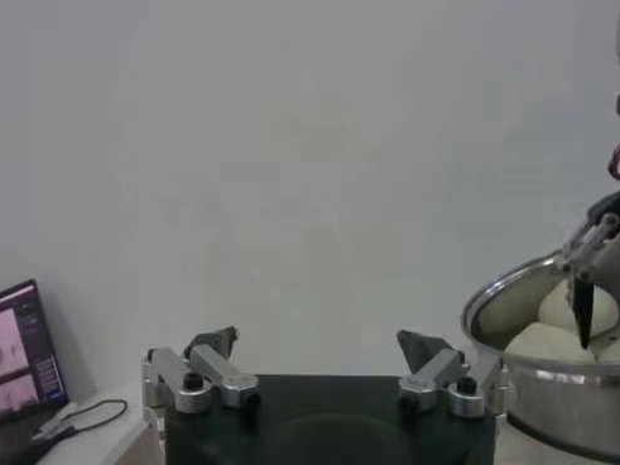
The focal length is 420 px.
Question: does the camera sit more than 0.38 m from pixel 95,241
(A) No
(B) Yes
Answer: B

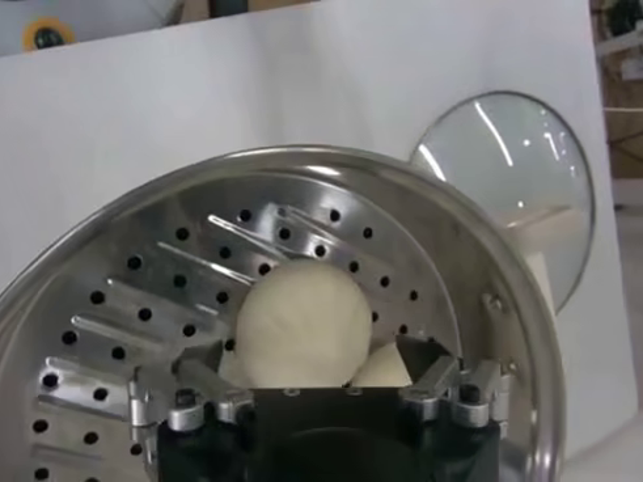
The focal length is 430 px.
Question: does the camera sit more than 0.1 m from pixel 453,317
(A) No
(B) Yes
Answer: B

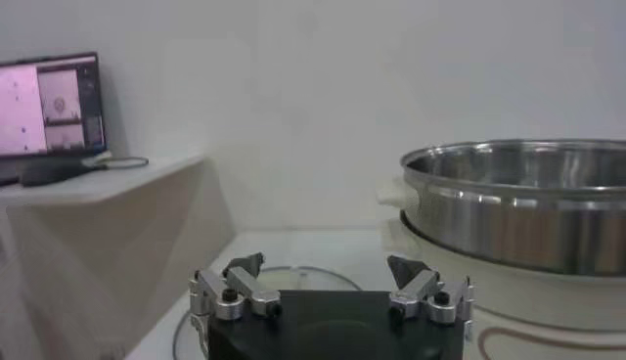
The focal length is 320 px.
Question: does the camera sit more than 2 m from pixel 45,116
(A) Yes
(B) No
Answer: B

